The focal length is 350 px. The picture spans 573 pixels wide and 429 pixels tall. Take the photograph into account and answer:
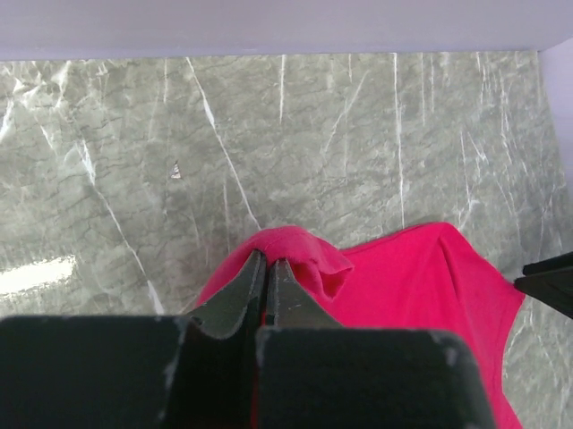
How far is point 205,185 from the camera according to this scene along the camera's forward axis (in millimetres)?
283

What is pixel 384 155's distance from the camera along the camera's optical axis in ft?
1.236

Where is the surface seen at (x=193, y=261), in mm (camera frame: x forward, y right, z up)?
(273, -71, -35)

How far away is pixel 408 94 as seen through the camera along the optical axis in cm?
40.3

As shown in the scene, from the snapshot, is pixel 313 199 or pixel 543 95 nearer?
pixel 313 199

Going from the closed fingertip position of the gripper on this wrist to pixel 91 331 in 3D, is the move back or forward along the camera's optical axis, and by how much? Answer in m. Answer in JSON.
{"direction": "back", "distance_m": 0.116}

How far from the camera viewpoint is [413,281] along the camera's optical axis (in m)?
0.374

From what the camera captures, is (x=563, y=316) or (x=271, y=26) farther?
(x=563, y=316)

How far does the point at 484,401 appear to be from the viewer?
0.030 m

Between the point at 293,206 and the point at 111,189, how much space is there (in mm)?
149

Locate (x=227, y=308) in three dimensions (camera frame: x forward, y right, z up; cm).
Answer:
(8.5, -1.4, -2.2)

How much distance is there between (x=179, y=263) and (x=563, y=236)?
1.926 ft

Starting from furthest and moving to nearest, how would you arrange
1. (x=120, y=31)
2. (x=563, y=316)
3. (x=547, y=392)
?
(x=563, y=316) > (x=547, y=392) > (x=120, y=31)

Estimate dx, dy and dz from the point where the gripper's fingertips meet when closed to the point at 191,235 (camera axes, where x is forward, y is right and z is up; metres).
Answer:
(0.125, -0.068, 0.003)

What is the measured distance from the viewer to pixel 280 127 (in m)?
0.319

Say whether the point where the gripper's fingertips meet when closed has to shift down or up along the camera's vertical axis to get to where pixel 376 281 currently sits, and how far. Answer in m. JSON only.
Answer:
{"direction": "down", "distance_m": 0.048}

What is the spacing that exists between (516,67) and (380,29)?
30.9 cm

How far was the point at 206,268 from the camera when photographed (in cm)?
27.8

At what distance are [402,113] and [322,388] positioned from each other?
41.0cm

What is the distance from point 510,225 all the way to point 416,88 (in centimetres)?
23.6

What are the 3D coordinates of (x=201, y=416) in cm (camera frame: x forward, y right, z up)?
(4.7, -1.1, -2.7)

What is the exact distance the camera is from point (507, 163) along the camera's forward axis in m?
0.486

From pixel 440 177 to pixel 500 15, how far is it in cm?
18.7

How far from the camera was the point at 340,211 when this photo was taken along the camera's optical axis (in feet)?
1.127

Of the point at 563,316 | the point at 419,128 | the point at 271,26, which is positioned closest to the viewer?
the point at 271,26

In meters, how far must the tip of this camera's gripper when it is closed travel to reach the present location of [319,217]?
0.186

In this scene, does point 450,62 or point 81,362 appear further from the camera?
point 450,62
